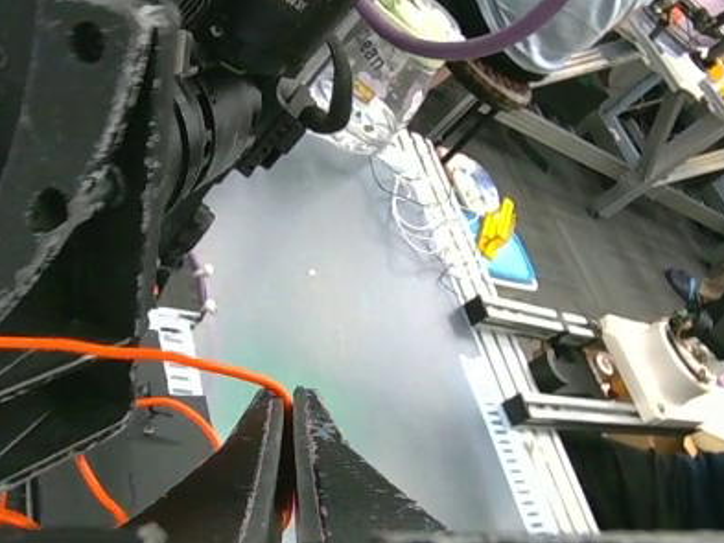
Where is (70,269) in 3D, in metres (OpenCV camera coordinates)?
(-0.066, 0.000, 0.160)

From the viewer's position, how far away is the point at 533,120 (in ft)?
11.789

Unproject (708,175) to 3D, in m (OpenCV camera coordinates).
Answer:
(2.252, -0.617, 4.968)

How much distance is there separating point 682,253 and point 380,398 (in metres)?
4.822

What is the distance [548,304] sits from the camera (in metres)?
3.160

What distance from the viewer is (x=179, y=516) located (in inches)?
3.06

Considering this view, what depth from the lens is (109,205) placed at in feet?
0.495

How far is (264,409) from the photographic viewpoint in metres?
0.124

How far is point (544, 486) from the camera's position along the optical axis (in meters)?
0.761

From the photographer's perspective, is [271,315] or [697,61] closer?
[271,315]

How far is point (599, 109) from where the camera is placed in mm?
4090

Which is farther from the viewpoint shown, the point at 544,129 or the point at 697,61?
the point at 544,129

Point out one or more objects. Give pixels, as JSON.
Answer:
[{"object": "orange cable", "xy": [70, 350]}]

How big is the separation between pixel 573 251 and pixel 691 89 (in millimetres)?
1035

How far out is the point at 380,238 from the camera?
32.46 inches

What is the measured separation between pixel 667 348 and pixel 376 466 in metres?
0.522

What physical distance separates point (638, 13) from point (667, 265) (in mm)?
2026

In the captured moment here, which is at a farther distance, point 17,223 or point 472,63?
point 472,63
